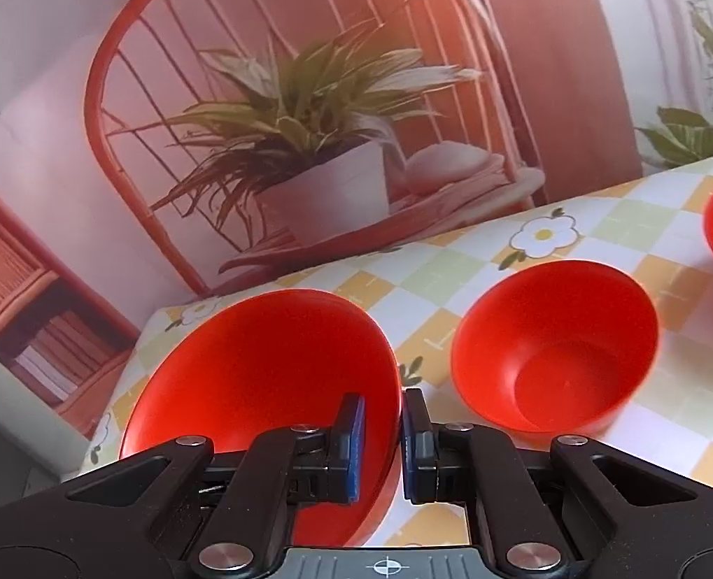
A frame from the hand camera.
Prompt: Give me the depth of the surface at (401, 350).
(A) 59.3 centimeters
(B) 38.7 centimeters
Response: (B)

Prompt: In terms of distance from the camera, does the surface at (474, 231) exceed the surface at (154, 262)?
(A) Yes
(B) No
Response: (B)

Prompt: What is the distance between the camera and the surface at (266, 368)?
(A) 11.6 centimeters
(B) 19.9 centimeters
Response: (B)

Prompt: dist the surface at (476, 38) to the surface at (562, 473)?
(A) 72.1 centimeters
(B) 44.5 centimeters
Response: (B)

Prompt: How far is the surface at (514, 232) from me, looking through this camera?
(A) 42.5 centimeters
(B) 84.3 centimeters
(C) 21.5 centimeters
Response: (A)

